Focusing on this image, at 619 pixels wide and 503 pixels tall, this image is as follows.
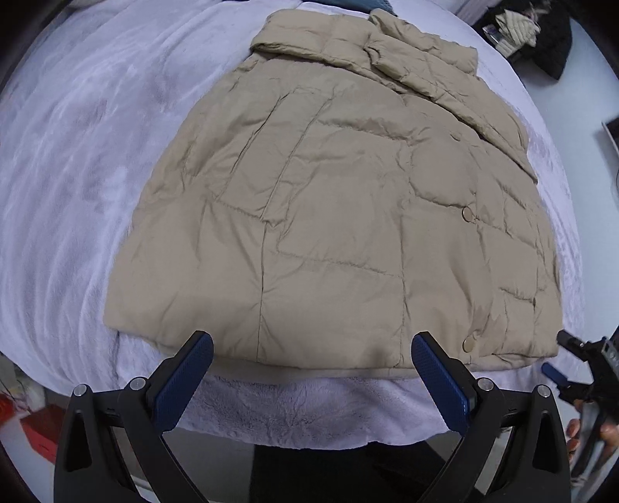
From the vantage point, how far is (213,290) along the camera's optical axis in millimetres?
141

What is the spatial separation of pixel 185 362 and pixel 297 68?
286 mm

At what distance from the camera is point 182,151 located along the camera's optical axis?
0.159 m

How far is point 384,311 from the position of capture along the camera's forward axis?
0.162m

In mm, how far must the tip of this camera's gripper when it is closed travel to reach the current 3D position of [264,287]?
42

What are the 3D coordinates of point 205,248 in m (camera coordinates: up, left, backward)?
(0.010, 0.071, -0.149)

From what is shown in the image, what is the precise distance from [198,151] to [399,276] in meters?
0.187

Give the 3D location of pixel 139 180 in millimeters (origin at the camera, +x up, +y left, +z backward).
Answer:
(74, 154, -162)

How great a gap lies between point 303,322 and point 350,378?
0.191 feet

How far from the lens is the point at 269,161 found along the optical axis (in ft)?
0.574

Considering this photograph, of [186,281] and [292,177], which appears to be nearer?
[186,281]

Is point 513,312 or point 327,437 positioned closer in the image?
point 327,437

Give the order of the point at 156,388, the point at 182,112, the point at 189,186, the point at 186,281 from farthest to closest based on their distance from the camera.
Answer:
the point at 182,112 → the point at 189,186 → the point at 186,281 → the point at 156,388

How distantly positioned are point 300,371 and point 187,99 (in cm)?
28.3

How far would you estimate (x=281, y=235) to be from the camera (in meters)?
0.164

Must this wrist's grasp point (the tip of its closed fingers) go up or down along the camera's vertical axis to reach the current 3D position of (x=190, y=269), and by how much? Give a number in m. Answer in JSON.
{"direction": "up", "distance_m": 0.031}

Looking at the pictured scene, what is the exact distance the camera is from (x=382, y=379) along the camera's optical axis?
0.540ft

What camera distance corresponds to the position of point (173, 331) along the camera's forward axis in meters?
0.132

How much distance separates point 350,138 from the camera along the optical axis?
189 mm

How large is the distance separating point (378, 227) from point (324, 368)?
0.359 ft

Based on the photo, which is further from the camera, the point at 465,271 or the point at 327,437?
the point at 465,271

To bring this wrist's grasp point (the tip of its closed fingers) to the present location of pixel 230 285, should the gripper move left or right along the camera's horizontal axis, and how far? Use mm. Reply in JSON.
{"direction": "left", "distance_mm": 51}

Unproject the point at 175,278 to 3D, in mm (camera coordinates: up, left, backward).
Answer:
(-10, 89, -139)

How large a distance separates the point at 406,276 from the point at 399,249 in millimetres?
21

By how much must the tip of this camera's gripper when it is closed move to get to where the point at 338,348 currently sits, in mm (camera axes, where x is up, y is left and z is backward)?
(-22, -18, -21)

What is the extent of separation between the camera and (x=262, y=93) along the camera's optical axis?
0.183 m

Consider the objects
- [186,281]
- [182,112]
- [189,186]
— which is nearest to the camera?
[186,281]
